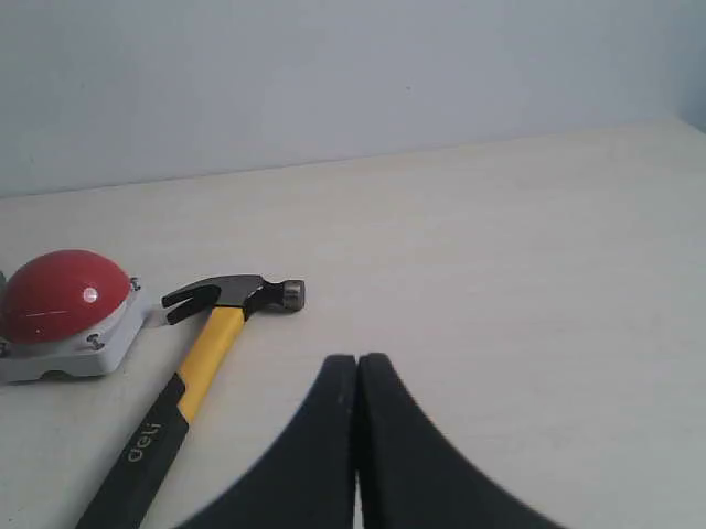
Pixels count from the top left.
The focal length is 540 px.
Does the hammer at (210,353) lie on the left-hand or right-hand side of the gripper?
left

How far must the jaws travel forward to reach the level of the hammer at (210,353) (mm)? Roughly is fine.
about 220 mm

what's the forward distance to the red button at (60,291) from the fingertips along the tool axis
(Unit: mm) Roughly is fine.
about 238 mm

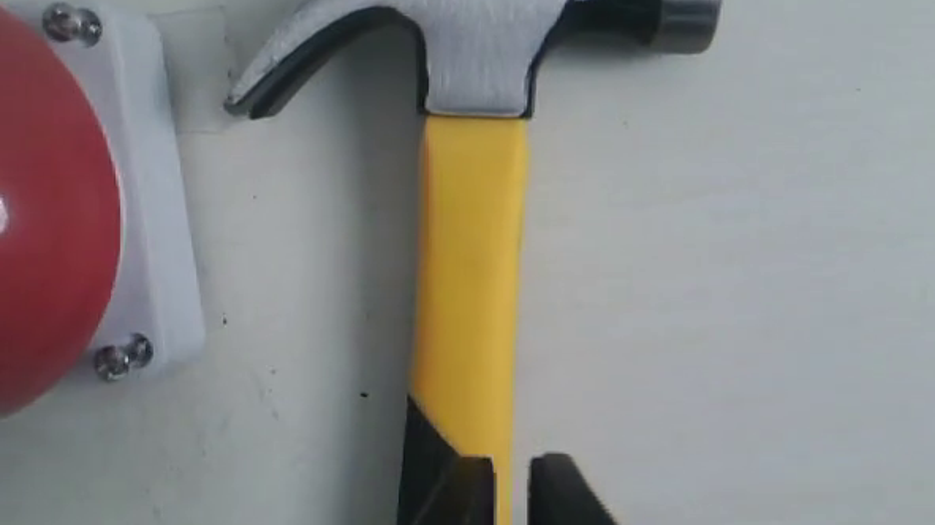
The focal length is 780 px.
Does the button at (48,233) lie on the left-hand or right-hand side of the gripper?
left

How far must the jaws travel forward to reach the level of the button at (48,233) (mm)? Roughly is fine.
about 43 mm

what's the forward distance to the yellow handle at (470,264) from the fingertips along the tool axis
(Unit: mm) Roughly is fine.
about 70 mm

